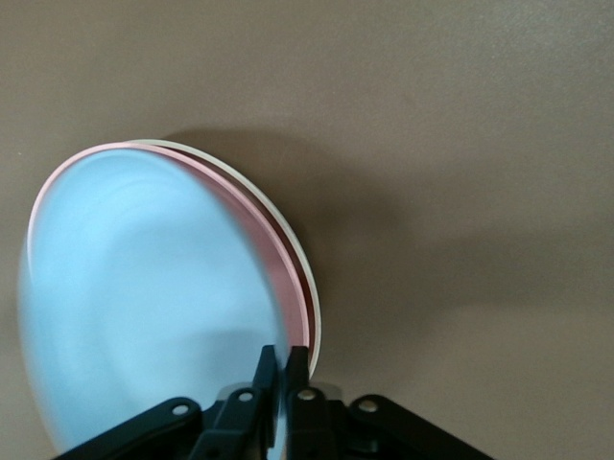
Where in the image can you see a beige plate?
[299, 251]

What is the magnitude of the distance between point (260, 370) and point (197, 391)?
0.10 metres

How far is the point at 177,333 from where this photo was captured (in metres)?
0.21

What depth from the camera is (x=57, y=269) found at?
0.728ft

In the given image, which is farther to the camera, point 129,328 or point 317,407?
point 129,328

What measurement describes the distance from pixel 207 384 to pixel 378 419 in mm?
133

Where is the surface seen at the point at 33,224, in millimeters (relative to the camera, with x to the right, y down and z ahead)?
(-156, -4, 207)

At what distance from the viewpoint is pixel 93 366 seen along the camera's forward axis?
23.3 cm

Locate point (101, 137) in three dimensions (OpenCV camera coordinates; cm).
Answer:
(-13.3, -6.0, 23.6)

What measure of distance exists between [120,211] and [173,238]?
0.110ft

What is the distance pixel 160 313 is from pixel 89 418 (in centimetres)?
8.7

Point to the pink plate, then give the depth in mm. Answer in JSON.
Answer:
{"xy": [278, 259], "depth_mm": 180}

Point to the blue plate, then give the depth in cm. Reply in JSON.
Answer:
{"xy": [144, 307], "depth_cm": 21.8}

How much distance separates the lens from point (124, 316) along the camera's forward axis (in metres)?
0.22

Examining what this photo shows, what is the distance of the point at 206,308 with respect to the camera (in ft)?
0.66

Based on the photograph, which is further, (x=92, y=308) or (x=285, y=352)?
(x=92, y=308)

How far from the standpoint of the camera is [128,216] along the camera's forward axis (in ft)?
0.66

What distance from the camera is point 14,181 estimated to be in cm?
27.8

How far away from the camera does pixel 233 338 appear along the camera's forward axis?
196mm

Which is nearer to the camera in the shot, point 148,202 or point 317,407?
point 317,407
